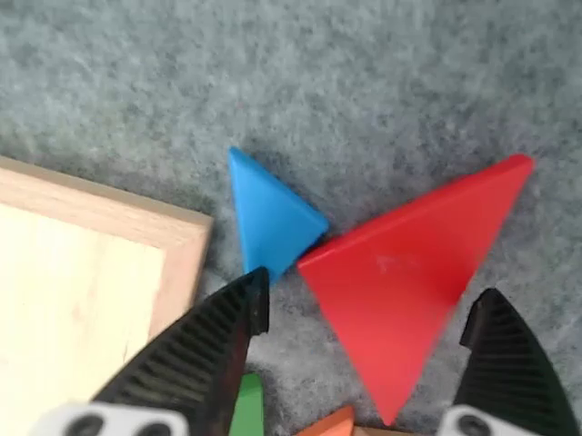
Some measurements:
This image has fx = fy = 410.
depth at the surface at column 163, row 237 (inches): 4.4
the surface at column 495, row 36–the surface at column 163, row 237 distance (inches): 3.9
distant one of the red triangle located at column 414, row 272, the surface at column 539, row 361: red triangle located at column 414, row 272
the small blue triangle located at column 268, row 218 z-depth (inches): 4.4
